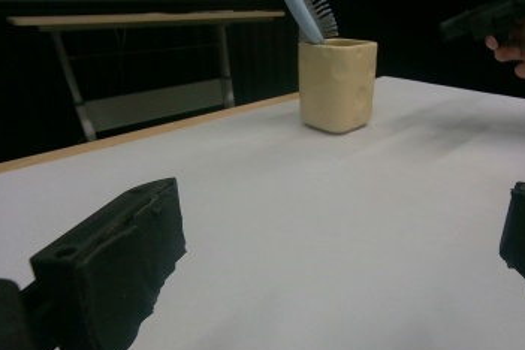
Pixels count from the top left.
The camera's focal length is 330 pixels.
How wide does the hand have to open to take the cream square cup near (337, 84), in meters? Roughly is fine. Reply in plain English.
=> The cream square cup near (337, 84) is roughly 0.10 m across.
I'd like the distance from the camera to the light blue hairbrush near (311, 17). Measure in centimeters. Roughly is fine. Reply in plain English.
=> The estimated depth of the light blue hairbrush near (311, 17) from the camera is 40 cm.
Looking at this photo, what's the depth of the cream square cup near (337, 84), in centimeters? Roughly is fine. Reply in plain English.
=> The range from the camera to the cream square cup near (337, 84) is 40 cm.
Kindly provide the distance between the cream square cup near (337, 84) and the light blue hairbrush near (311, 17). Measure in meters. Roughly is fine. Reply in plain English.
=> From the cream square cup near (337, 84) to the light blue hairbrush near (311, 17) it is 0.09 m.
